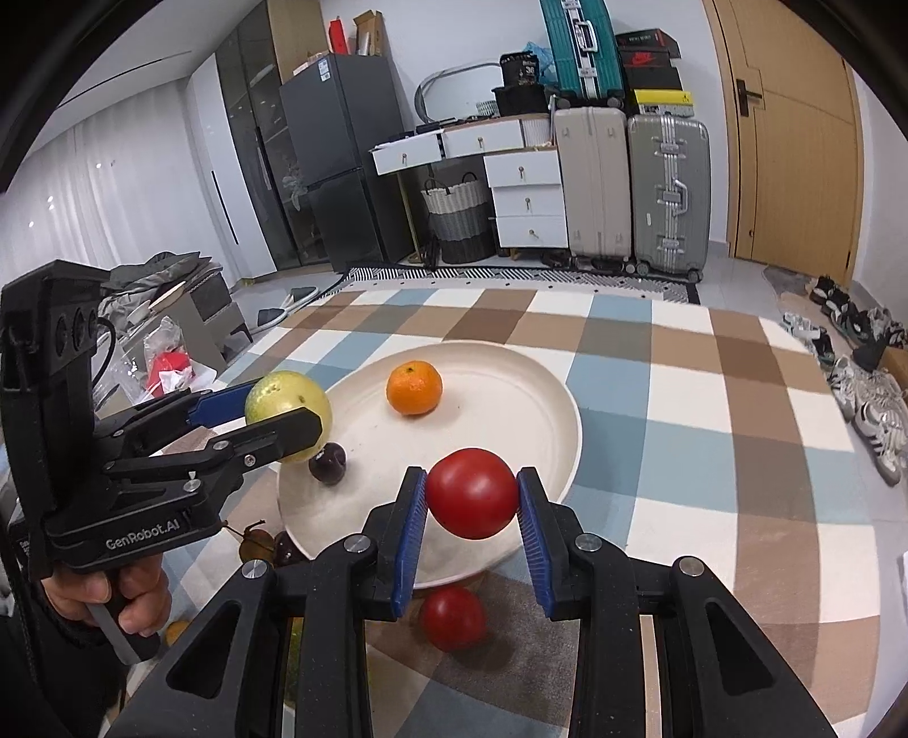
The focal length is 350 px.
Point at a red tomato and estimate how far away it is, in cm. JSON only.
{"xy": [471, 493], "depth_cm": 11.4}
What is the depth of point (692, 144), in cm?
93.0
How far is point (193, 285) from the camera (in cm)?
130.2
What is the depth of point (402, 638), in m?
0.150
